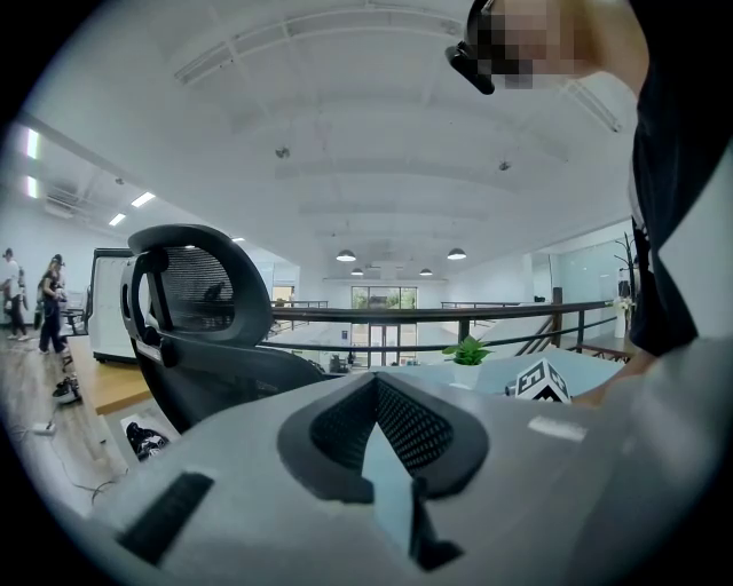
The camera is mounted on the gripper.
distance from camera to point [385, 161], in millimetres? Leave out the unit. 2900
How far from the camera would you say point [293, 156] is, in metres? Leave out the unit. 2.584
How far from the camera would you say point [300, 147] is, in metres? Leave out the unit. 2.397
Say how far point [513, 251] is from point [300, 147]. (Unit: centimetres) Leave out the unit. 531.6
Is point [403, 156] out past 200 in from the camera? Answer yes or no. no
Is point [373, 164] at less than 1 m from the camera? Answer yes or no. no
